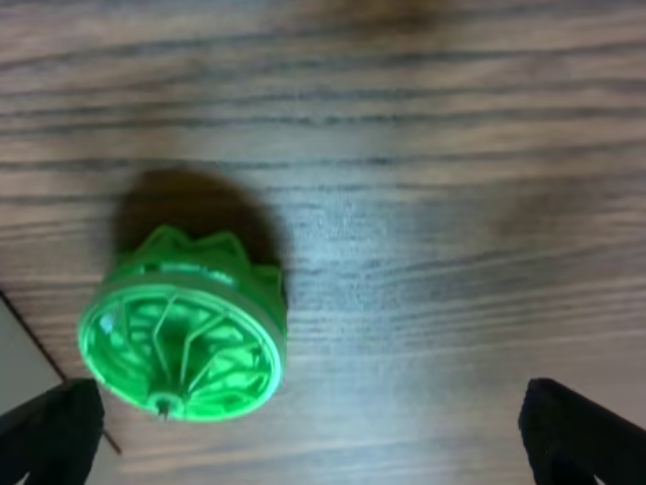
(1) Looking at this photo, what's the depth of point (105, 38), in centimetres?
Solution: 8.5
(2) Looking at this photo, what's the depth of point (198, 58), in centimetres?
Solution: 8.8
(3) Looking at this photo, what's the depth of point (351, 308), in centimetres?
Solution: 13.0
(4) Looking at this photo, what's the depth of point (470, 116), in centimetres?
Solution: 9.6
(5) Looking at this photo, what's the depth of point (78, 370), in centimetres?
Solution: 14.9
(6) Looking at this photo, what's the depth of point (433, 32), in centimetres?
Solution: 8.5
